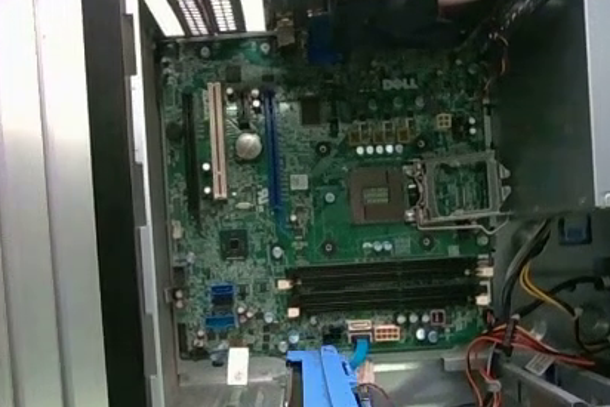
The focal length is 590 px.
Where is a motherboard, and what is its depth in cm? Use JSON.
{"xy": [335, 182], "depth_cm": 44.5}
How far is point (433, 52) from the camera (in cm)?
44.5
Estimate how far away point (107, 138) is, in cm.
28.8
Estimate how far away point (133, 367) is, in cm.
29.2
